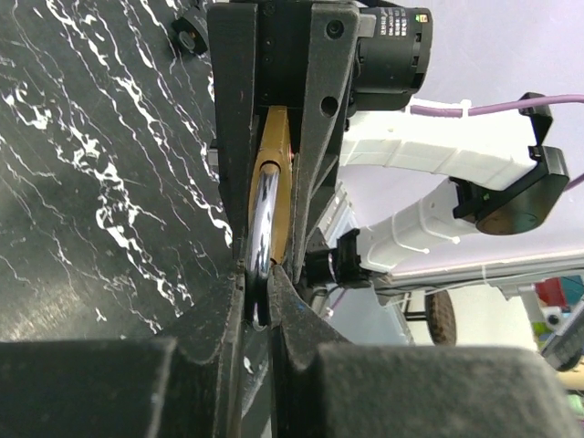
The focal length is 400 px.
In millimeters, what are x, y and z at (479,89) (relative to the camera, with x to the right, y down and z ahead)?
(337, -233, 737)

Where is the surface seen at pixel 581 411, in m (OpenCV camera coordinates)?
(1.699, 1.137, 2.421)

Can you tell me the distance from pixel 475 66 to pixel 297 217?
68.2 cm

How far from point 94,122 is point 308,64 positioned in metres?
0.320

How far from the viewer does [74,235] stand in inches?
14.33

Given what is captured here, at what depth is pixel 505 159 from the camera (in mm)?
356

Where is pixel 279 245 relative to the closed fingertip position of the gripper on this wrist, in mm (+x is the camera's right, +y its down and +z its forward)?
(8, -8, 21)

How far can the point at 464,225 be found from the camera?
1.541ft

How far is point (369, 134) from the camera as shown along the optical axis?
33.3cm

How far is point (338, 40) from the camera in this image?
175mm

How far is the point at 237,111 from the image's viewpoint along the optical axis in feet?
0.598

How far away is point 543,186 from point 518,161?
0.116 ft

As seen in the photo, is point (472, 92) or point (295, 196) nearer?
point (295, 196)

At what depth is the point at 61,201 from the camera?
36.0cm

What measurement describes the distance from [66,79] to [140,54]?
124mm

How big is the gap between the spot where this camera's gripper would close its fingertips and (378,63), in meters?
0.181

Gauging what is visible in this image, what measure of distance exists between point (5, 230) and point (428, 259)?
84.7cm

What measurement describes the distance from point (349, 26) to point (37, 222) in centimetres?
31.4

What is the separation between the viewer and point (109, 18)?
1.496 ft

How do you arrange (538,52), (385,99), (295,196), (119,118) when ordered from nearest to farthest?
(295,196), (385,99), (119,118), (538,52)

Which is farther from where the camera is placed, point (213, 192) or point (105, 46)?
point (213, 192)

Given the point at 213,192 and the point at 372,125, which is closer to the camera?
the point at 372,125

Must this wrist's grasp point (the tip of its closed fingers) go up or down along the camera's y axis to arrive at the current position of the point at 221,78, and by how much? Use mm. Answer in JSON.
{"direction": "up", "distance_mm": 83}

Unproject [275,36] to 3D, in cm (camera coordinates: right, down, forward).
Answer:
(-0.8, -8.7, 18.8)

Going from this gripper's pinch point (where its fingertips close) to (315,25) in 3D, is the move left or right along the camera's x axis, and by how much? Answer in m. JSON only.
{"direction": "right", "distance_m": 0.024}

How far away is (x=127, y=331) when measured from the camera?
1.287 ft

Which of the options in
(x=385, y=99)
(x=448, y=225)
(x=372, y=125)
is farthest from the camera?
(x=448, y=225)
